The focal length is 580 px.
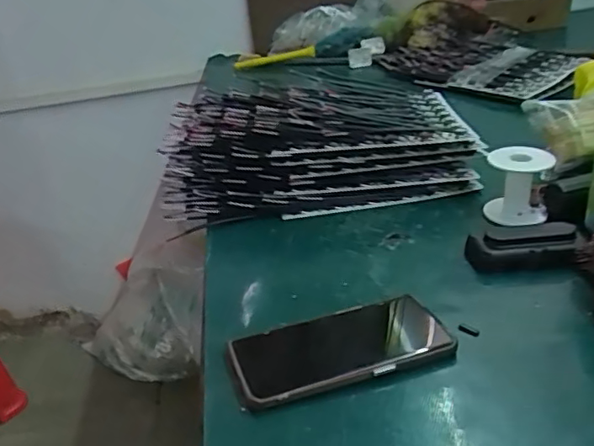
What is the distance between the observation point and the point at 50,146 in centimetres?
145.7

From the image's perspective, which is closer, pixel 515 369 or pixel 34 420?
pixel 515 369

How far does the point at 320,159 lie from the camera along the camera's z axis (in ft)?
2.170

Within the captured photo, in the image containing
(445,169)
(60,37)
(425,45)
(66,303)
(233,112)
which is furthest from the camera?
(66,303)

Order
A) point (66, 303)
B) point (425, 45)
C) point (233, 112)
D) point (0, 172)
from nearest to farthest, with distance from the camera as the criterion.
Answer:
point (233, 112)
point (425, 45)
point (0, 172)
point (66, 303)

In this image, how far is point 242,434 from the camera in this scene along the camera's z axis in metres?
0.380

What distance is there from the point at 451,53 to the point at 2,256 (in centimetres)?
123.8

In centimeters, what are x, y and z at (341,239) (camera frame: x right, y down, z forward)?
(4.6, 1.7, 60.7)

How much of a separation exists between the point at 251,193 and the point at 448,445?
1.219 ft

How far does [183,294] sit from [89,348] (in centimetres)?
41.7

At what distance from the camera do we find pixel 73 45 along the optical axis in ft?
4.323

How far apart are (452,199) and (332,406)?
33.6cm

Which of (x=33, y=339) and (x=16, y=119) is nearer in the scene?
(x=16, y=119)

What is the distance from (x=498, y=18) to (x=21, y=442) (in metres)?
1.388

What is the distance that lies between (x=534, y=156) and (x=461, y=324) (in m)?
0.212

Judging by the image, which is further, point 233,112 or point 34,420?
point 34,420

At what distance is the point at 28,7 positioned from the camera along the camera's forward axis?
4.050 ft

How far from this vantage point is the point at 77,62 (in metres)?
1.359

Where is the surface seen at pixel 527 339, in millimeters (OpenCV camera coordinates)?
(179, 90, 451)

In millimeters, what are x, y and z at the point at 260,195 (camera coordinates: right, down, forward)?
(-41, -31, 659)

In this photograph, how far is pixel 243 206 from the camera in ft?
2.155

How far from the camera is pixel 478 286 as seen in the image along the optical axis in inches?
20.26

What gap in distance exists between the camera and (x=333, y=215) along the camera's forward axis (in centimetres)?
65.3
